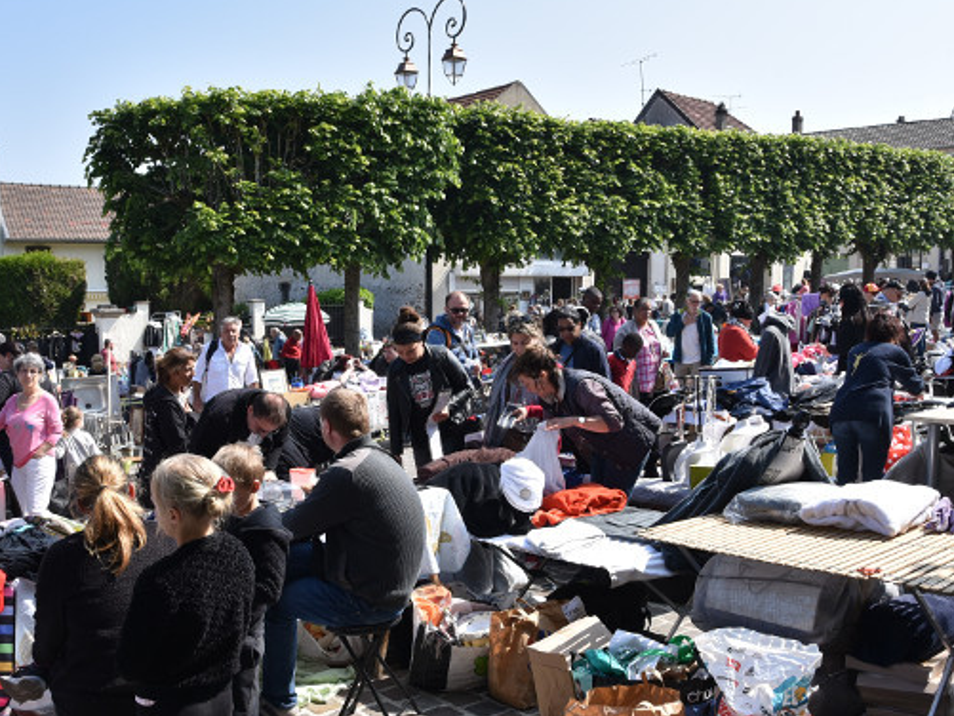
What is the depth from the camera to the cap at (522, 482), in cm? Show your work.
Edge pixels: (522, 457), (522, 512)
Actual span across the line of sight ≈ 32.0 cm
Apparent span = 512 - 457 = 55 px
Focal length ≈ 1020 px
Depth = focal length * actual span / apparent span = 1020 * 32.0 / 55 = 593.5 cm
